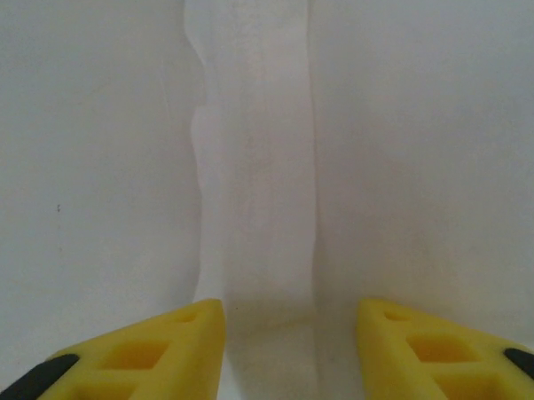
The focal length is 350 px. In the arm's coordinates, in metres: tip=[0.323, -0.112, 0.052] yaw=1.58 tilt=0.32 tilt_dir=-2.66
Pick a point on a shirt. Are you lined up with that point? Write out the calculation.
Shirt: at (257, 152)
Where the gripper would land: (302, 272)
Error right in the picture ≈ -0.015 m
Error up in the picture ≈ 0.041 m
Picture right, in the arm's axes = (cos(yaw), sin(yaw)) = (cos(1.58), sin(1.58)) = (-0.009, 1.000)
Picture up, in the arm's axes = (-sin(yaw), cos(yaw)) = (-1.000, -0.009)
Move = error right × picture right + error up × picture up = -0.015 × (-0.009, 1.000) + 0.041 × (-1.000, -0.009) = (-0.041, -0.015) m
Goal = tip + move = (0.323, -0.112) + (-0.041, -0.015) = (0.282, -0.127) m
Distance to move = √((-0.041)² + (-0.015)²) = 0.044 m
Lined up (within 0.02 m)? 0.044 ≥ 0.02, so no
